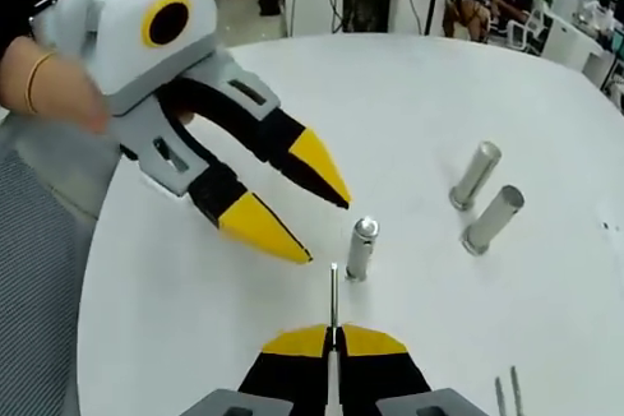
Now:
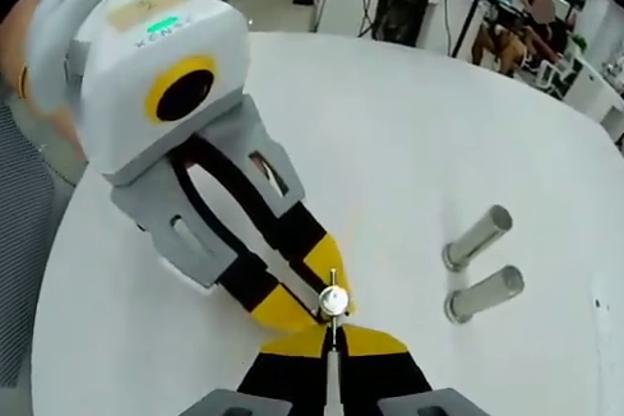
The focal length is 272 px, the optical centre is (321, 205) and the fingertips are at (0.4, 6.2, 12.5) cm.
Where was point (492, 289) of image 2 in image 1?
[497, 211]
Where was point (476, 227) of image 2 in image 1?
[472, 165]
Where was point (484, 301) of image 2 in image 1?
[494, 226]
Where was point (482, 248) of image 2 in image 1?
[482, 182]
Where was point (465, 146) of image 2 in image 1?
[449, 106]
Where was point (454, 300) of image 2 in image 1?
[469, 234]
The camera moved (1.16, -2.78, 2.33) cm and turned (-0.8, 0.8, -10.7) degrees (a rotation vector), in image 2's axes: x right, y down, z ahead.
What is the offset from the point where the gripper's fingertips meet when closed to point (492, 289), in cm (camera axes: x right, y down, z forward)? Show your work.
Match in image 1: (497, 211)
Lens distortion: too large to triangulate
Estimated depth ≈ 13.1 cm
Right of the camera ≈ 10.0 cm
Down from the camera ≈ 4.9 cm
Offset = (right, down, depth) − fingertips = (10.0, 4.9, 13.1) − (0.4, 6.2, 12.5) = (9.6, -1.3, 0.6) cm
Between the fingers? no
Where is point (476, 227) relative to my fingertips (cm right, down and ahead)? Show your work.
Match in image 1: (472, 165)
Lens distortion: too large to triangulate
Estimated depth ≈ 16.3 cm
Right of the camera ≈ 10.6 cm
Down from the camera ≈ 1.5 cm
Offset = (right, down, depth) − fingertips = (10.6, 1.5, 16.3) − (0.4, 6.2, 12.5) = (10.2, -4.7, 3.8) cm
Between the fingers? no
